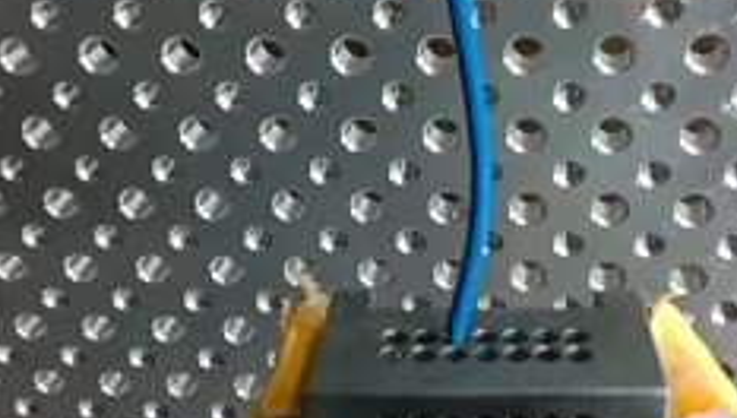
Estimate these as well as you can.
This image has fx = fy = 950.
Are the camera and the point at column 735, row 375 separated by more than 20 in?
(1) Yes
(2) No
(2)
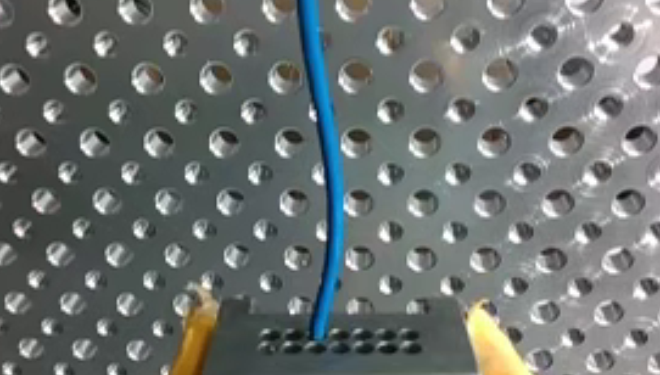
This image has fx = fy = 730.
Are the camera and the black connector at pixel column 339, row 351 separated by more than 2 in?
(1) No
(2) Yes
(2)
